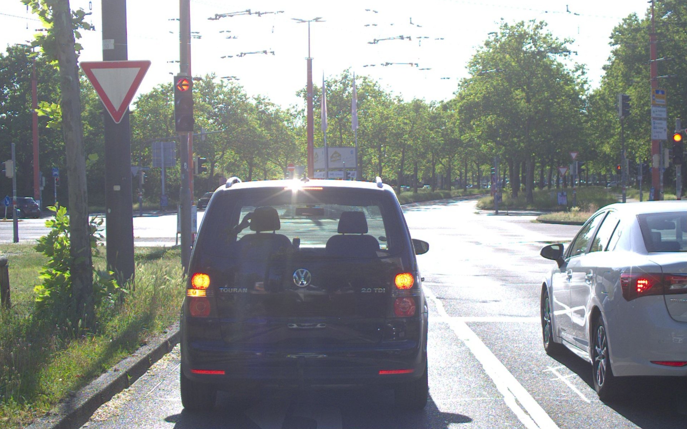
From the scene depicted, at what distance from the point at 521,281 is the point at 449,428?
46.6 feet

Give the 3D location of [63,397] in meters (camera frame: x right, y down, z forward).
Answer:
(-1.88, 1.22, 8.25)

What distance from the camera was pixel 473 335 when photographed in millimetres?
13406

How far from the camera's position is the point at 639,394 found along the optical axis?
345 inches

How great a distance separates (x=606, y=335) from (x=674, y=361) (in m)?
1.17

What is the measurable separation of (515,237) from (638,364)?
33882 millimetres

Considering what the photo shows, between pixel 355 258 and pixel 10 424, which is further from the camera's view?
pixel 355 258

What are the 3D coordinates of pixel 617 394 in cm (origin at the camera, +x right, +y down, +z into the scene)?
(195, 127, 877)

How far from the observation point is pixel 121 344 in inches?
432

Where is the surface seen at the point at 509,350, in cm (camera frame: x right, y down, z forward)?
(163, 133, 1204)

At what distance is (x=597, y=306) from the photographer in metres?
9.49

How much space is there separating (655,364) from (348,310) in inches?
82.9

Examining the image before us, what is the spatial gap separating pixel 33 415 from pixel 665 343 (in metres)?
4.12

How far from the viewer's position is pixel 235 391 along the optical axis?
27.5ft

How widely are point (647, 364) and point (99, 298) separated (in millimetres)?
6043

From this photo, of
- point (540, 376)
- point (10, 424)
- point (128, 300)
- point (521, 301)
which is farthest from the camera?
point (521, 301)

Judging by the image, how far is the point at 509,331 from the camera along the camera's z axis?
45.2 feet

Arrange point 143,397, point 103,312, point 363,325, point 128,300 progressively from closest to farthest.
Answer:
point 363,325
point 143,397
point 103,312
point 128,300

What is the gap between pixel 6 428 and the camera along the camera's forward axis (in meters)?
7.24

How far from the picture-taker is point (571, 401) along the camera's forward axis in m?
9.15

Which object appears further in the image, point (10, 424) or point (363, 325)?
point (363, 325)

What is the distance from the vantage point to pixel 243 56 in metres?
33.3

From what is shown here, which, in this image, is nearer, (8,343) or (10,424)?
(10,424)
